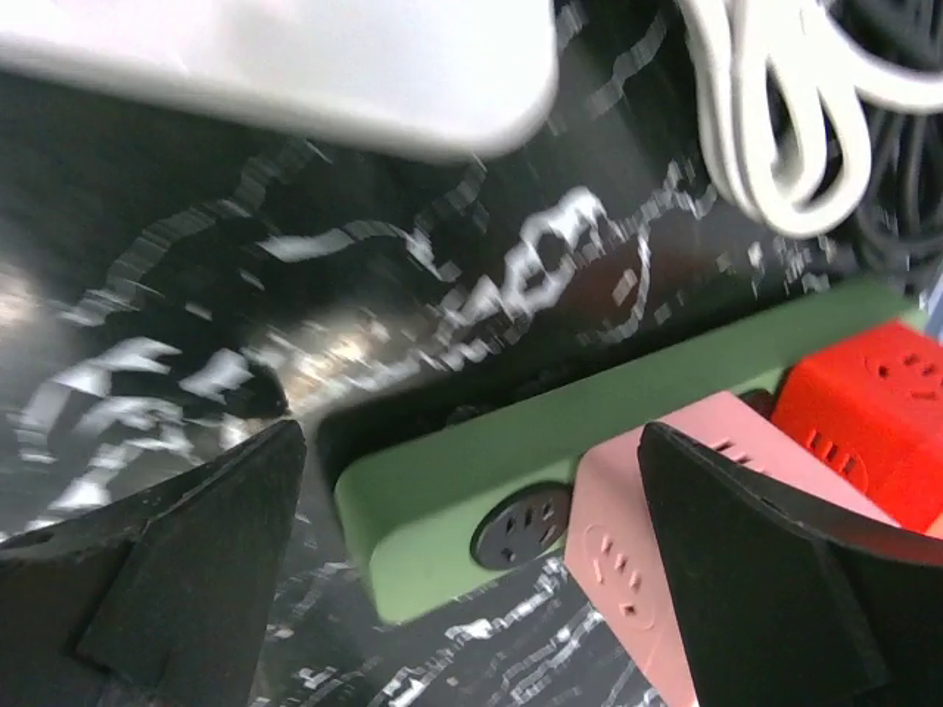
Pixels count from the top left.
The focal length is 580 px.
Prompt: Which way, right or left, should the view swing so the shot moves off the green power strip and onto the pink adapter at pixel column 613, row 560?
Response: right

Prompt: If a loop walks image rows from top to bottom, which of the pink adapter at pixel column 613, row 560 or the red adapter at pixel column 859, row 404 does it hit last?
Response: the pink adapter

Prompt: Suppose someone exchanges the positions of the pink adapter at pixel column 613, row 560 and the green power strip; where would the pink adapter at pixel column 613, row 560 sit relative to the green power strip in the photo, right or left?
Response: left

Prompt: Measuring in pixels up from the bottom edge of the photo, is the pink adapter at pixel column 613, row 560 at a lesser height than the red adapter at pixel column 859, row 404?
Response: yes

